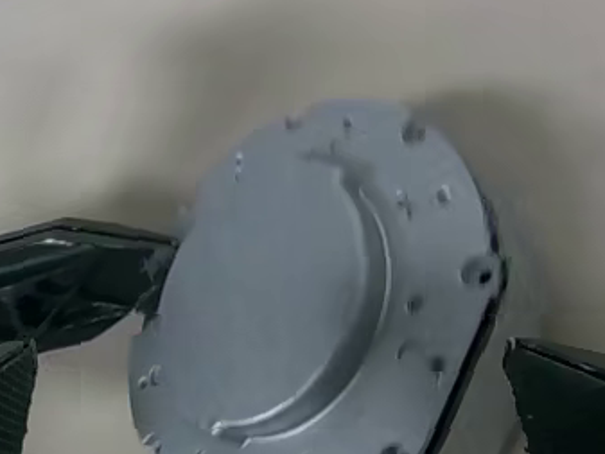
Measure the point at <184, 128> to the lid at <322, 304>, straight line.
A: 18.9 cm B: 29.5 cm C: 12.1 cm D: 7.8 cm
C
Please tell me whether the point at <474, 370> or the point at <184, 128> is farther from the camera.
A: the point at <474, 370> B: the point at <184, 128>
B
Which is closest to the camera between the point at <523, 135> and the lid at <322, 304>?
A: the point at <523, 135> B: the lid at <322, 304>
B
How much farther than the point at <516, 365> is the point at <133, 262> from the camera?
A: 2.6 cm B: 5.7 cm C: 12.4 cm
B
